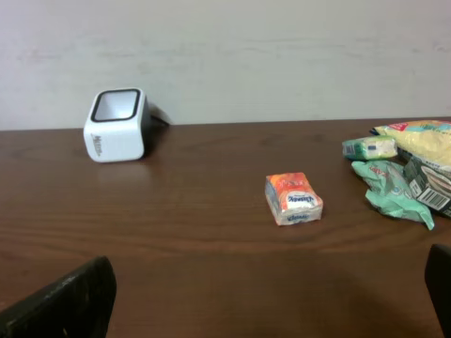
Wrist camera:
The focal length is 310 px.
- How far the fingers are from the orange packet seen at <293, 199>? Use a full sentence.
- The straight-line distance between the gripper tips and the orange packet seen at <293, 199> is 26.2 cm.
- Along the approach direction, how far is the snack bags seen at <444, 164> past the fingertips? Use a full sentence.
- Moving straight along its axis, the tool tip reaches the level of the snack bags seen at <444, 164> after 28.8 cm.
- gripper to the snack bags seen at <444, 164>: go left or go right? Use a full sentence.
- With the gripper as reference, the snack bags seen at <444, 164> sits to the right.
